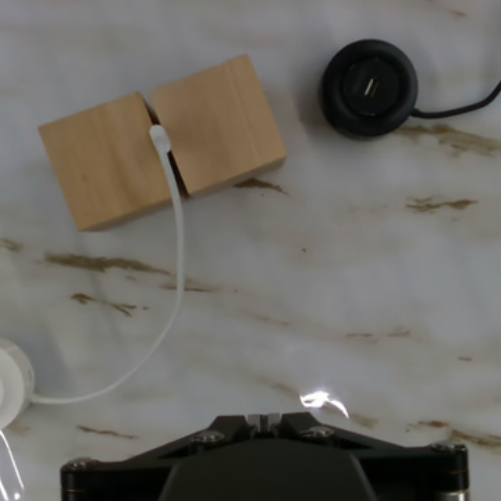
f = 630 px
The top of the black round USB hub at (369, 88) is 2.2 centimeters above the tabletop.
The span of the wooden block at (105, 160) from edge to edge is 5.5 centimeters.
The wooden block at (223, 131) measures 5.7 centimeters across.
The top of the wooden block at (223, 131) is 5.6 centimeters above the tabletop.
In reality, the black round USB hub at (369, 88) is 5.8 centimeters wide.
